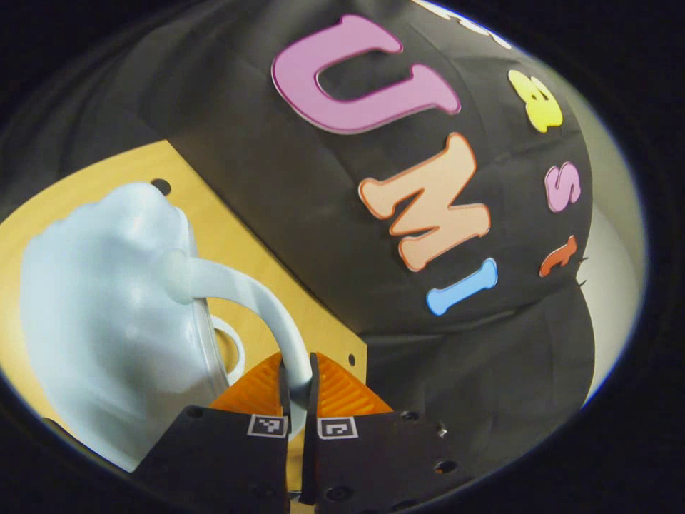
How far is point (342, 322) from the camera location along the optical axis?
809 mm

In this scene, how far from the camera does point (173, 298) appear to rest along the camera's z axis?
117mm

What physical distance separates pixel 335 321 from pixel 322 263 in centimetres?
27.8

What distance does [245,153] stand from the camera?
0.424 metres

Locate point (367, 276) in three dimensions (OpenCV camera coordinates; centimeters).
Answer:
(6.9, 6.1, 63.0)

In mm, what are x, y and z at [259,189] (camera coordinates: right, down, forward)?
(-191, -183, 491)

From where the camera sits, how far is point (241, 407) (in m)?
0.070

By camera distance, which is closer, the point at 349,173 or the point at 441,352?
the point at 349,173

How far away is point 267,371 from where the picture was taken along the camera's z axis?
10.6 cm

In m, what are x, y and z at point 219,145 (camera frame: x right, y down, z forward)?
(-0.272, -0.299, 0.412)

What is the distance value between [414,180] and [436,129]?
12.9 centimetres

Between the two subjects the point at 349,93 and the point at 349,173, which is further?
the point at 349,173

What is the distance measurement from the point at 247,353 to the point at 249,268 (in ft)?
0.779

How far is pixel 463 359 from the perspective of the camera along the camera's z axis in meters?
0.747

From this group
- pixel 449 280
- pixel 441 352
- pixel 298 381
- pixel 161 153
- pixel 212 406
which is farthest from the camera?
pixel 441 352

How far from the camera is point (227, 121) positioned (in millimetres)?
365

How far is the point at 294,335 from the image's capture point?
116mm

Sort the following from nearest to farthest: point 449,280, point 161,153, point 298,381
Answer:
point 298,381
point 161,153
point 449,280

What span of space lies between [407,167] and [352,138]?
12.2 centimetres

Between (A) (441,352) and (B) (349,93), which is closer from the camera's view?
(B) (349,93)

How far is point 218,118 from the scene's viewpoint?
1.181 ft

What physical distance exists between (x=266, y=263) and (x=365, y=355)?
1.946 feet

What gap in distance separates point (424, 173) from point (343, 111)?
20.3 cm
